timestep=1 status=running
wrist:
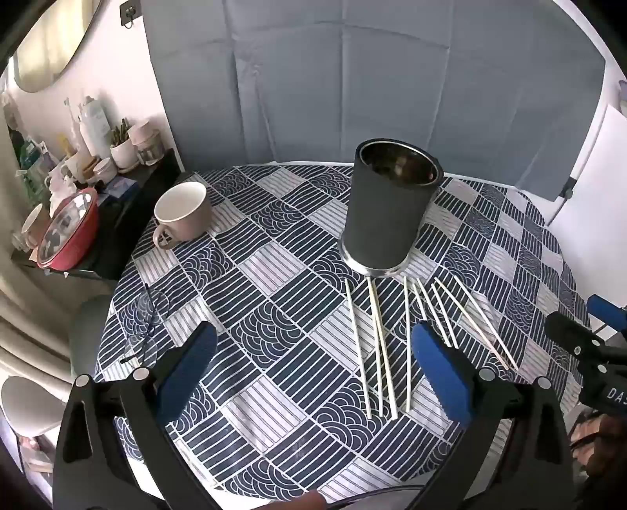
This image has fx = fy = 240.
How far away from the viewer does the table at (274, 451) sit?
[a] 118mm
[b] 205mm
[b] 205mm
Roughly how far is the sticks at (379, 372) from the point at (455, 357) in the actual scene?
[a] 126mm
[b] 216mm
[b] 216mm
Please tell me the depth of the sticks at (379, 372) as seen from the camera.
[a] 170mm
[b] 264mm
[b] 264mm
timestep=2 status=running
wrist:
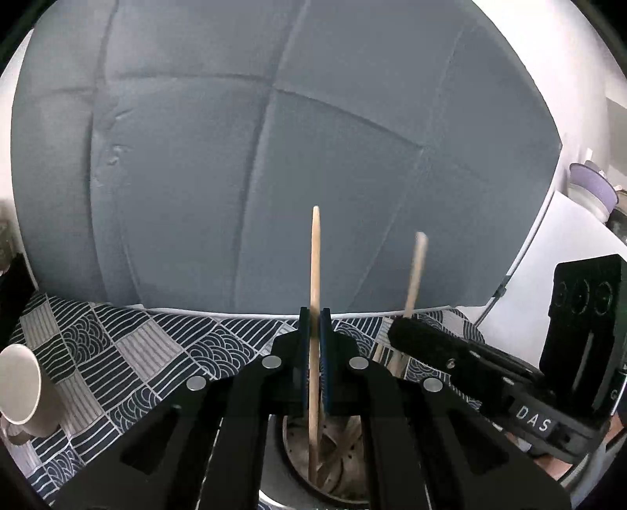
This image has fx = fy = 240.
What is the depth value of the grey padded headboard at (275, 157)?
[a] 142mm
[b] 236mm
[b] 236mm
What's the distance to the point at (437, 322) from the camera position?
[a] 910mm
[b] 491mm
[b] 491mm
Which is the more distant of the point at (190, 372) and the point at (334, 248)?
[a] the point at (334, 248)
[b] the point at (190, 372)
[a] the point at (334, 248)
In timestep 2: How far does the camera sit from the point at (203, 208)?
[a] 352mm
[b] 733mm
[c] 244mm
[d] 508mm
[c] 244mm
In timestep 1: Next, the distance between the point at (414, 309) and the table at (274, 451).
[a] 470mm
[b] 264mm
[b] 264mm
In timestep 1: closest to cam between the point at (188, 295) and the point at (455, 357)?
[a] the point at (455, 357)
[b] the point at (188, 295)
[a] the point at (455, 357)
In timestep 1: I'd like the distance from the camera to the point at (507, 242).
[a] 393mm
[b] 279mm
[a] 393mm
